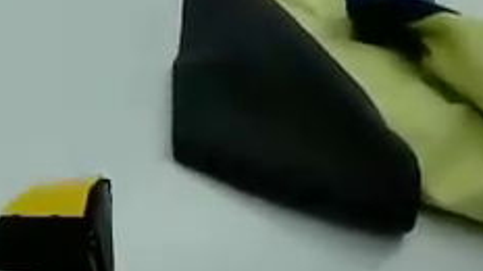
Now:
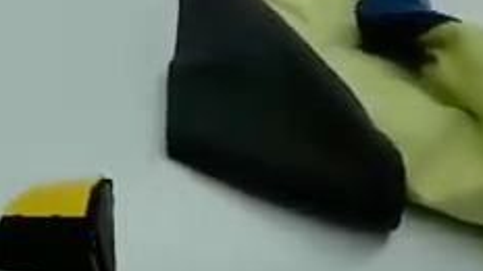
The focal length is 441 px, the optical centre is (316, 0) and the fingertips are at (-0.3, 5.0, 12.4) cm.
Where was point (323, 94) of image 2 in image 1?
[334, 93]
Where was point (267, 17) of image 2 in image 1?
[274, 12]
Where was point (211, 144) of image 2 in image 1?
[218, 145]
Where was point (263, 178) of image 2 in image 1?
[271, 179]
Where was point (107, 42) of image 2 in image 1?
[109, 40]
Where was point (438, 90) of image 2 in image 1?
[442, 85]
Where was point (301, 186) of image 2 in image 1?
[310, 188]
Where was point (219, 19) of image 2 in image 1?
[225, 15]
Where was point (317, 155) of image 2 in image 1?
[327, 155]
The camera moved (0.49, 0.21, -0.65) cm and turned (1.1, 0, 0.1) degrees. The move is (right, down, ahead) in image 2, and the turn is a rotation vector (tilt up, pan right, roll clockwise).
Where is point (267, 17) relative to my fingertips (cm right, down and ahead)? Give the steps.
In image 1: (274, 12)
Lens distortion: small
Corrected for the turn = (274, 12) rotated by (-1.1, 0, -0.1) degrees = (274, 21)
Shift in x = 274 - 267 = 7 px, too small to triangulate
Estimated depth ≈ 27.8 cm
Right of the camera = (x - centre x) * depth / focal length = (267 - 316) * 27.8 / 441 = -3.1 cm
Down from the camera = (y - centre y) * depth / focal length = (17 - 0) * 27.8 / 441 = 1.1 cm
Offset = (right, down, depth) - fingertips = (-3.1, 1.1, 27.8) - (-0.3, 5.0, 12.4) = (-2.8, -3.9, 15.4) cm
Would the fingertips close on that exact spot? no
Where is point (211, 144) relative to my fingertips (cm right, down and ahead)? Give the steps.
In image 1: (218, 145)
Lens distortion: too large to triangulate
Estimated depth ≈ 20.3 cm
Right of the camera ≈ -5.1 cm
Down from the camera ≈ 7.1 cm
Offset = (right, down, depth) - fingertips = (-5.1, 7.1, 20.3) - (-0.3, 5.0, 12.4) = (-4.8, 2.1, 7.9) cm
Would the fingertips close on that exact spot? no
